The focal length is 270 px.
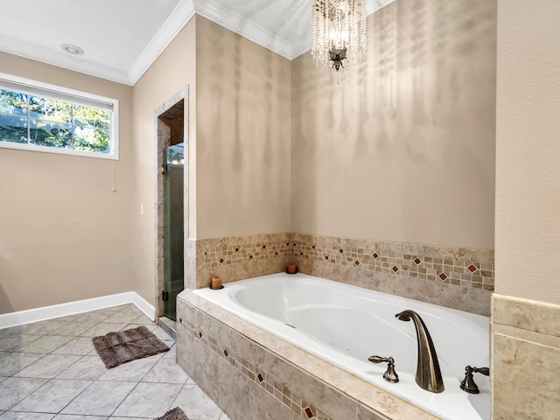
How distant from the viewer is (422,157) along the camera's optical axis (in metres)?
1.82

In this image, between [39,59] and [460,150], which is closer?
[460,150]

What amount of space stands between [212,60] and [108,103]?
1899 millimetres

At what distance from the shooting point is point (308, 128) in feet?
8.46

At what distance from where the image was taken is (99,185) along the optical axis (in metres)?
3.21

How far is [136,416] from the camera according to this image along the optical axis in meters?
1.56

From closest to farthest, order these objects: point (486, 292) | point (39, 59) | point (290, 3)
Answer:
point (486, 292)
point (290, 3)
point (39, 59)

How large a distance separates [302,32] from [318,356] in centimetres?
259

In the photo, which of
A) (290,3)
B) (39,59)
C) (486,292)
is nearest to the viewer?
(486,292)

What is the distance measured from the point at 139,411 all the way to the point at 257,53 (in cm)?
282

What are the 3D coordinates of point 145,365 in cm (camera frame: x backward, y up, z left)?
(-208, -119, 103)

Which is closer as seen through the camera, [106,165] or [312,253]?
[312,253]

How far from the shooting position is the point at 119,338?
249 centimetres

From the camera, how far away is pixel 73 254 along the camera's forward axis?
3.06 m

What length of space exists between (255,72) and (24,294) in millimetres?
3202

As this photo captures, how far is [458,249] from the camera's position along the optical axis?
5.45 feet

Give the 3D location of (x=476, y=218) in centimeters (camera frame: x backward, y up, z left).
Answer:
(-160, -5, -115)

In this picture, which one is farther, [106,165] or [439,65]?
[106,165]

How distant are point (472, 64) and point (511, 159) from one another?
1172mm

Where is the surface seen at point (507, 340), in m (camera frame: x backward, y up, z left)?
(-0.77, -0.37, -0.64)

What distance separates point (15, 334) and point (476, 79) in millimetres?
4222

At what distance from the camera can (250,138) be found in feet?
8.00

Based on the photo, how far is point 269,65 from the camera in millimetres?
2580
